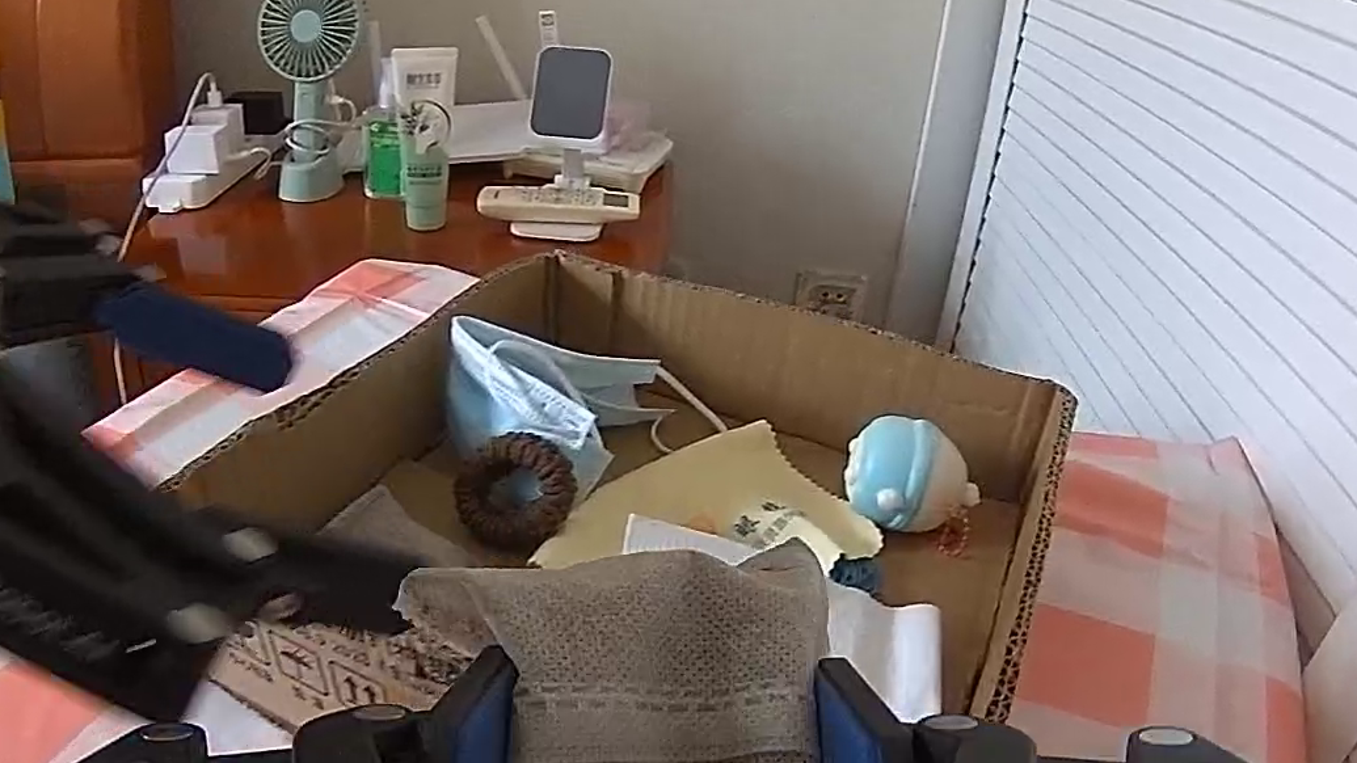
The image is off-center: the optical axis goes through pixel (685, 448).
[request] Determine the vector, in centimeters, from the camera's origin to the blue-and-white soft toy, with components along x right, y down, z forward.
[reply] (9.3, 1.2, 37.0)
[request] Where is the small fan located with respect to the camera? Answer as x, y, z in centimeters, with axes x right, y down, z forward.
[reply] (-32.2, -38.8, 78.0)
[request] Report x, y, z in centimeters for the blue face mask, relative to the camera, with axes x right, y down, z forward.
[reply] (-6.1, -2.6, 36.8)
